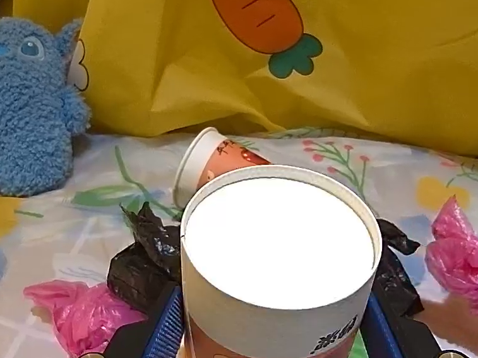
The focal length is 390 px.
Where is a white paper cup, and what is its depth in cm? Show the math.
Position in the image: (281, 249)
Edges: (185, 303), (366, 303)
Span in pixels = 366 - 185 = 181 px
Actual span ≈ 4.8 cm
Depth = focal length * actual span / span in pixels = 390 * 4.8 / 181 = 10.3 cm
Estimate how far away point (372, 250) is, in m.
0.10
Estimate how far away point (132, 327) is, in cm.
9.3
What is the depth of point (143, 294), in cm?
16.5
